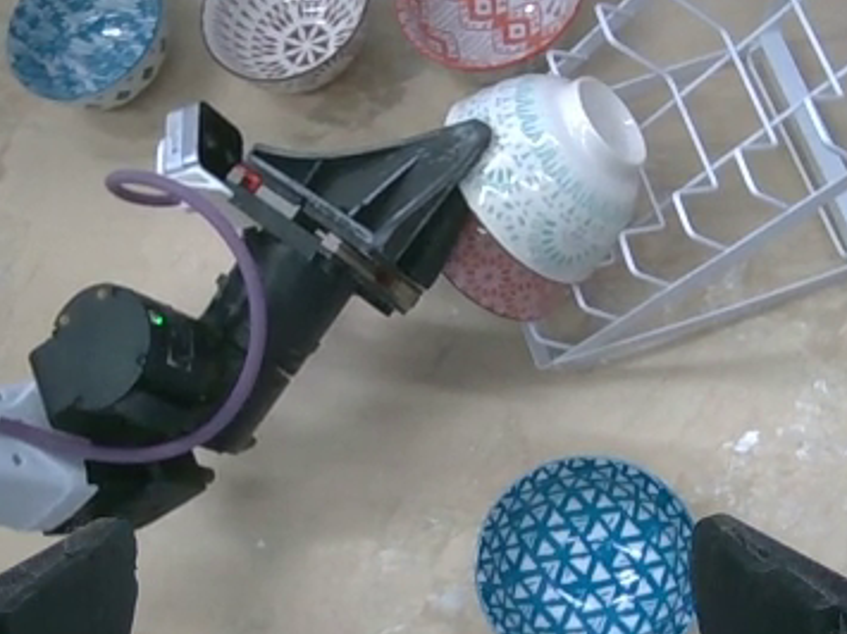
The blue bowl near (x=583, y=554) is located 0.40 m from the end effector's fingertips.
